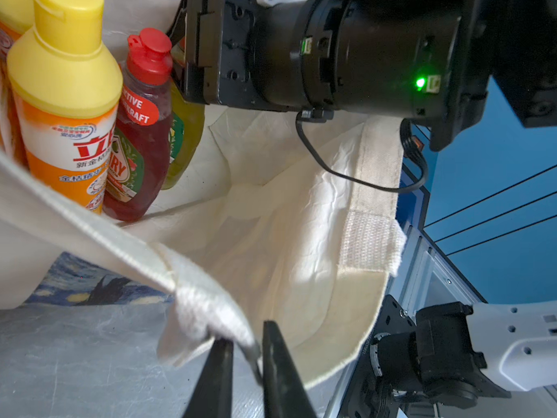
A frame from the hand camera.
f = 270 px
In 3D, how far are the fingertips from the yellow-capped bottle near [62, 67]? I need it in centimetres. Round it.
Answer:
15
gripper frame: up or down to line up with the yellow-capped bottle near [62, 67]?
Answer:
up
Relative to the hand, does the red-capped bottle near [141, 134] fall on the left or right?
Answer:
left
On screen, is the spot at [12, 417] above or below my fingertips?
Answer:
below
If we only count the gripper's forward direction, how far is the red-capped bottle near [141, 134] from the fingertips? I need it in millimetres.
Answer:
154
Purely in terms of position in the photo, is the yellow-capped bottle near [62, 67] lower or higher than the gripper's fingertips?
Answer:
higher
